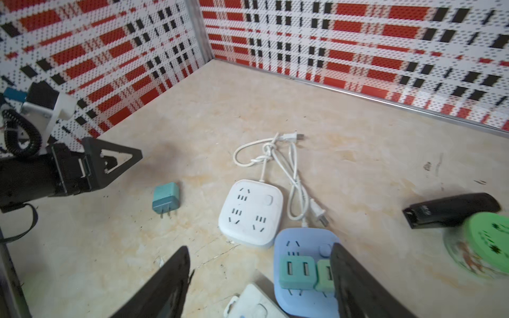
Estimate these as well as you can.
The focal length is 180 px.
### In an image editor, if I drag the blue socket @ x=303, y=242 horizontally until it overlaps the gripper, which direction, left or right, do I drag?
left

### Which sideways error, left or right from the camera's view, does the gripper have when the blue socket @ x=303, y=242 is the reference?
left

